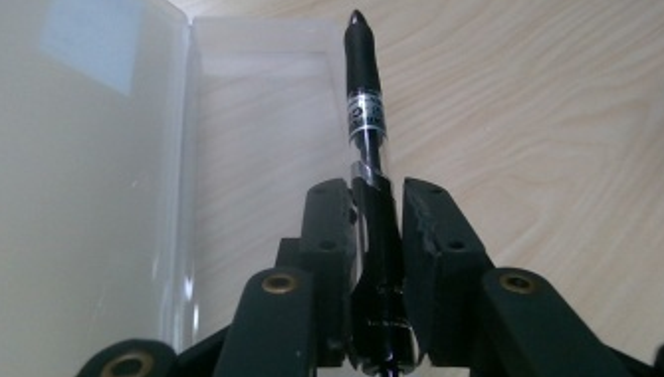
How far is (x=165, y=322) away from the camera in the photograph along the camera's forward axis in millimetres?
147

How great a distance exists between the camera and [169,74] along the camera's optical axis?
0.188 m

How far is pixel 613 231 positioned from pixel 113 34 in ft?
0.754

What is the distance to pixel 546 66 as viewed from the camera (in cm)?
25.7

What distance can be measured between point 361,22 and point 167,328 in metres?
0.123

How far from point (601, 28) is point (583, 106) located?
88mm

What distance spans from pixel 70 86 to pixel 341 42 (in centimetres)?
13.8

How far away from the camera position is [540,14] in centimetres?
28.7

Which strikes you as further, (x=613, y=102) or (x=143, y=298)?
(x=613, y=102)

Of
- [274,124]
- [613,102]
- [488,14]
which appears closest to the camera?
[274,124]

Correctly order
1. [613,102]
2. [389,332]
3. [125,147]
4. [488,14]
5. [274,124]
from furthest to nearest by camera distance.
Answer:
[488,14] > [613,102] > [274,124] > [125,147] > [389,332]

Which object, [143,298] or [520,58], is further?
[520,58]

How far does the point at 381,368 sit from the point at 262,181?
0.114 meters

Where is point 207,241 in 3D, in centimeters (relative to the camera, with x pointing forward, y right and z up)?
(16.6, -4.8, -2.0)

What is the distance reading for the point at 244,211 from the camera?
175 mm

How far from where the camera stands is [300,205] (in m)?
0.180

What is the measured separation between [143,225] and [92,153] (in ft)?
0.098

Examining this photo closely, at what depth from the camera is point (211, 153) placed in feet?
0.615

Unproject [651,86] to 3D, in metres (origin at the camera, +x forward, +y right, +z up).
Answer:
(0.262, 0.196, 0.063)

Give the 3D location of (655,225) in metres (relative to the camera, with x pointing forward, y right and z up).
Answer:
(0.202, 0.153, -0.017)

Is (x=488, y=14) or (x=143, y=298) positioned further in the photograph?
(x=488, y=14)

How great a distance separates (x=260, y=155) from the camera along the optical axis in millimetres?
190

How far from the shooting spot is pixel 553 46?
0.269 m
